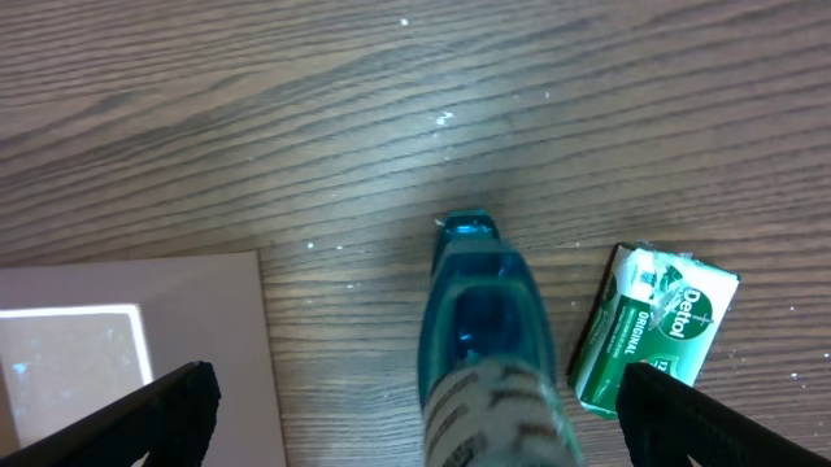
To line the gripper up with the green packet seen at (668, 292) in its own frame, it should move 0.127 metres to the right and 0.043 metres down.
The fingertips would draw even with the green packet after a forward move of 0.106 metres.
